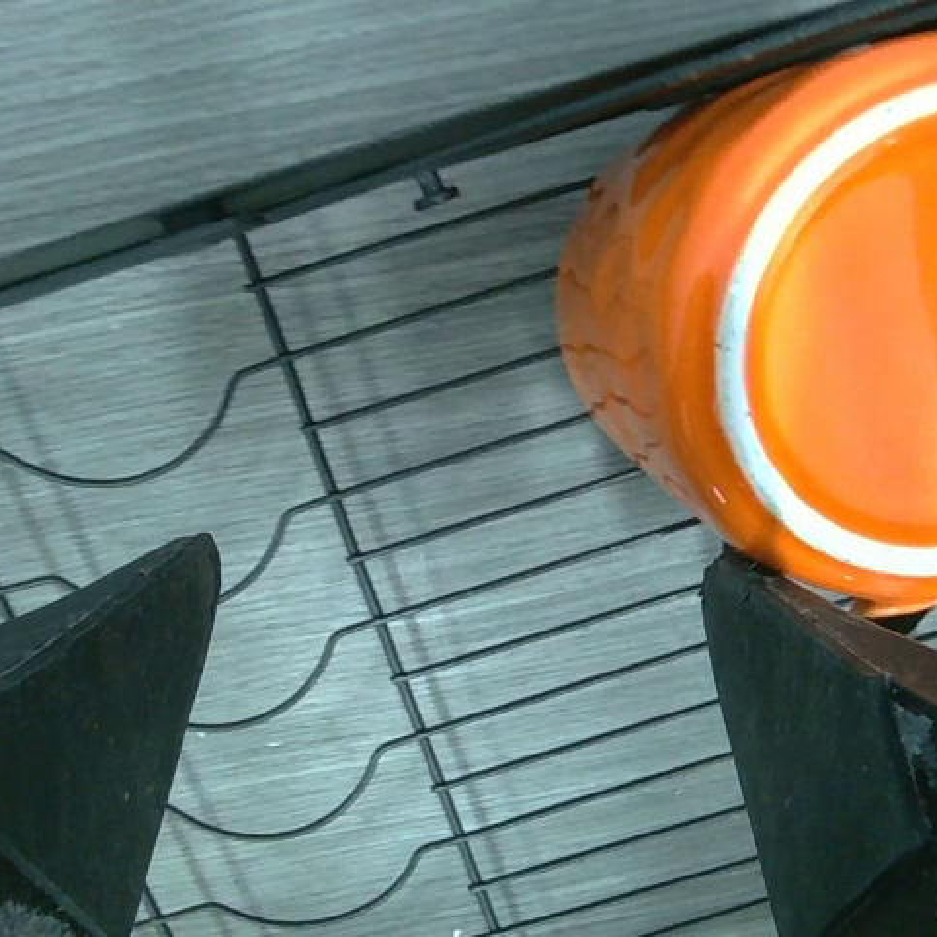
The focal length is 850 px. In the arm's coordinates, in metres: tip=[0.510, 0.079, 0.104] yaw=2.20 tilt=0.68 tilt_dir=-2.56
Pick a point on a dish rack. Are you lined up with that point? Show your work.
Dish rack: pixel (652, 873)
Where the gripper would land if lowered straight down: (448, 472)
Gap right in the image ~ 0.063 m
Gap up in the image ~ -0.126 m
Image right, in the arm's axes = (cos(yaw), sin(yaw)) = (cos(2.20), sin(2.20)) = (-0.589, 0.808)
Image up, in the arm's axes = (-sin(yaw), cos(yaw)) = (-0.808, -0.589)
Move = gap right * image right + gap up * image up = 0.063 * (-0.589, 0.808) + (-0.126) * (-0.808, -0.589) = (0.065, 0.125) m
New position = tip + move = (0.510, 0.079) + (0.065, 0.125) = (0.575, 0.204) m
Distance to move = sqrt(0.065**2 + 0.125**2) = 0.141 m
Lined up (within 0.02 m)? 0.141 >= 0.02, so no
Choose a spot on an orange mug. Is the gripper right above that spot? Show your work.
Orange mug: pixel (803, 313)
Where the gripper would land if lowered straight down: (448, 472)
Gap right in the image ~ 0.048 m
Gap up in the image ~ 0.044 m
Image right, in the arm's axes = (cos(yaw), sin(yaw)) = (cos(2.20), sin(2.20)) = (-0.589, 0.808)
Image up, in the arm's axes = (-sin(yaw), cos(yaw)) = (-0.808, -0.589)
Move = gap right * image right + gap up * image up = 0.048 * (-0.589, 0.808) + 0.044 * (-0.808, -0.589) = (-0.064, 0.013) m
New position = tip + move = (0.510, 0.079) + (-0.064, 0.013) = (0.446, 0.092) m
Distance to move = sqrt((-0.064)**2 + 0.013**2) = 0.065 m
Lined up (within 0.02 m)? 0.065 >= 0.02, so no
